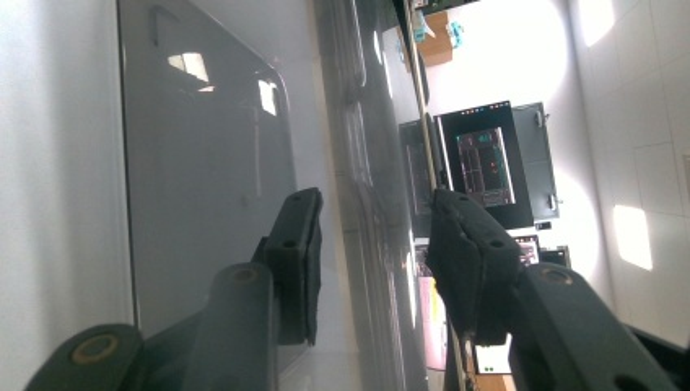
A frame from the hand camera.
Prompt: what's the real distance the point at (668, 74) to the point at (508, 90)
Response: 1.38 m

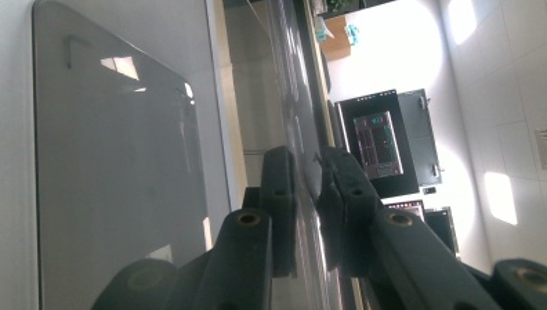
Prompt: what's the real distance the point at (437, 180) to the point at (392, 58)
Response: 1.70 m

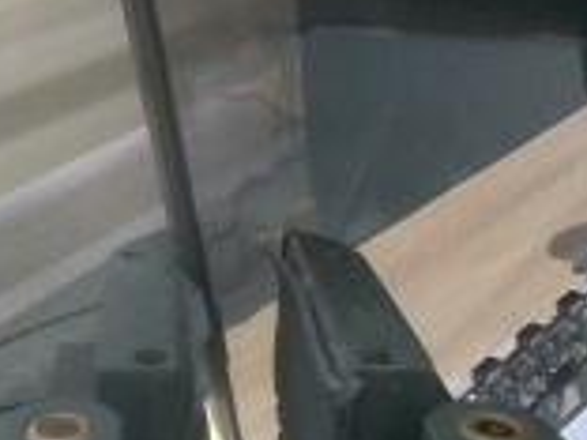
Prompt: what's the real distance the point at (359, 216) to the point at (144, 216)
Response: 1.68 m

